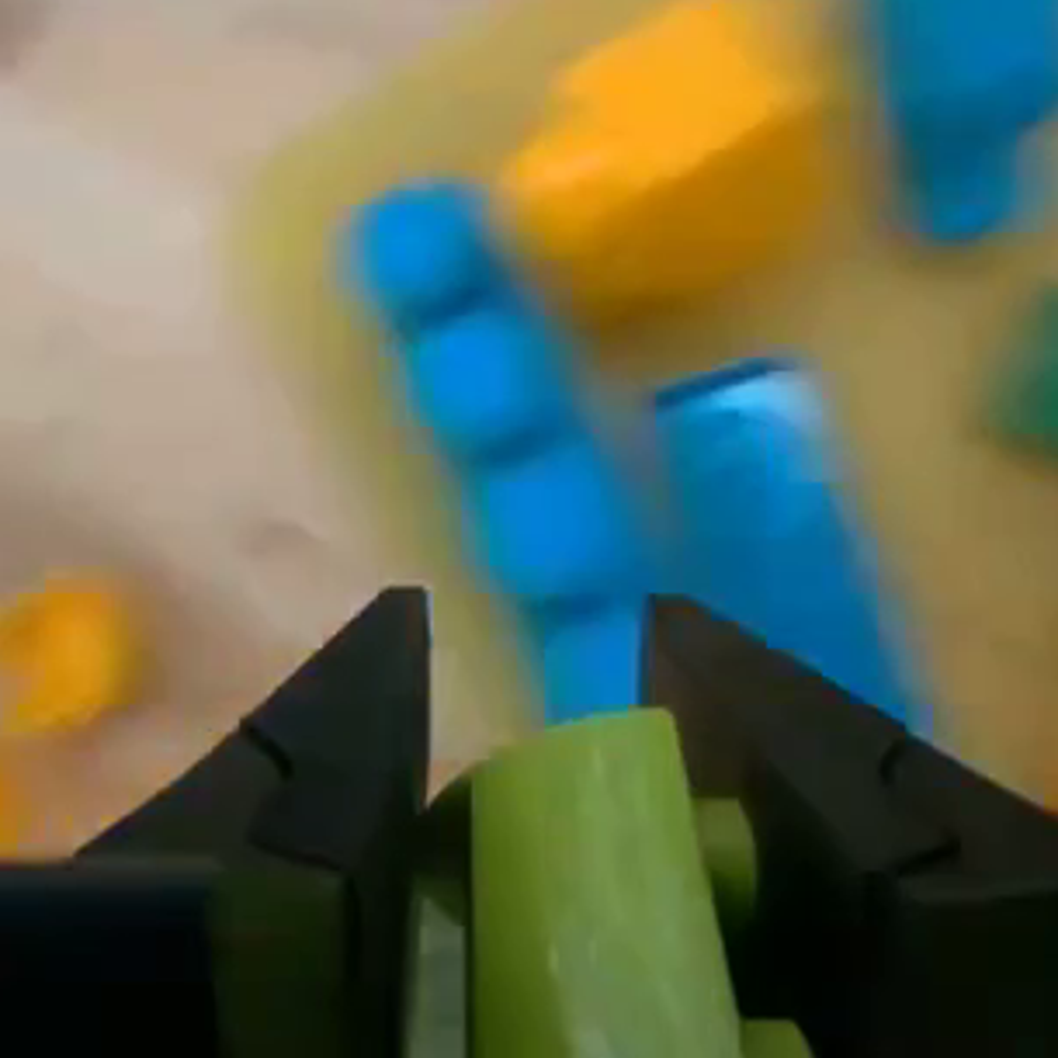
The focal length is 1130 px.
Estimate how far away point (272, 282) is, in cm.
30.0
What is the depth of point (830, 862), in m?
0.07
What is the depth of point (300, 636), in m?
0.28
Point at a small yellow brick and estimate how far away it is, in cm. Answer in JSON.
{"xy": [660, 182], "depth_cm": 20.5}
